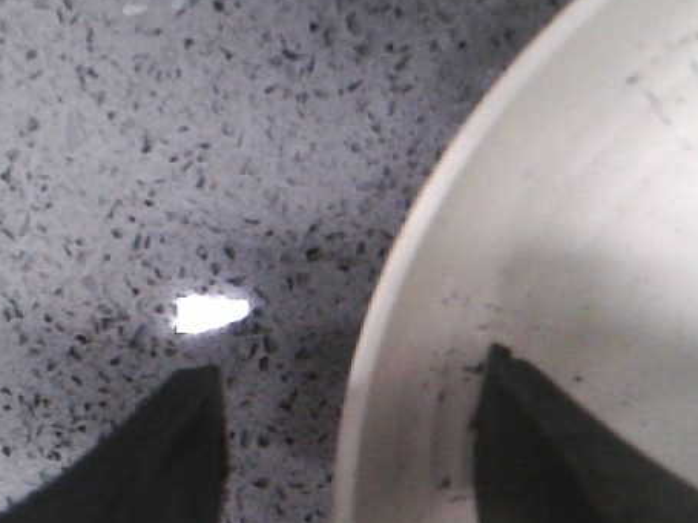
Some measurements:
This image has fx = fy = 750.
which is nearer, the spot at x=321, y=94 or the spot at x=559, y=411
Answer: spot at x=559, y=411
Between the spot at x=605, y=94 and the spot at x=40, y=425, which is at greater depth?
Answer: spot at x=40, y=425
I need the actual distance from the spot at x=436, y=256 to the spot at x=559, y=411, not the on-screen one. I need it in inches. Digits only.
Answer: 1.3
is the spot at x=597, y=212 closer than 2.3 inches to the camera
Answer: No
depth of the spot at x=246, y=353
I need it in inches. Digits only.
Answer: 5.3
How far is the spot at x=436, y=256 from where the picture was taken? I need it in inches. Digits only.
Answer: 4.8
